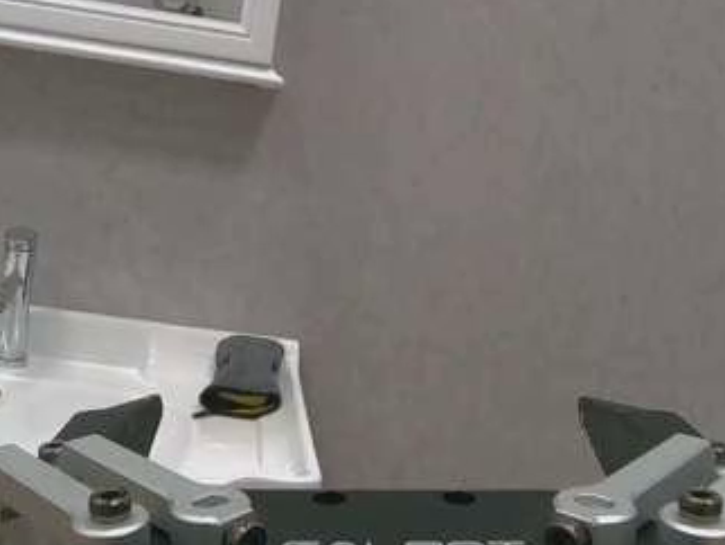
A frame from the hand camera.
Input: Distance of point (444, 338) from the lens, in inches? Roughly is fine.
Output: 50 in
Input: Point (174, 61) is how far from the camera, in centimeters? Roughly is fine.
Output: 106 cm
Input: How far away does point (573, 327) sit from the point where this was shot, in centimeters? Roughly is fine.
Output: 129 cm
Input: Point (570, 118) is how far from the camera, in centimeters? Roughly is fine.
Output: 123 cm
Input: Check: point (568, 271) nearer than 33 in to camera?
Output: no
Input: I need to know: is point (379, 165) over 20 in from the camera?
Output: yes
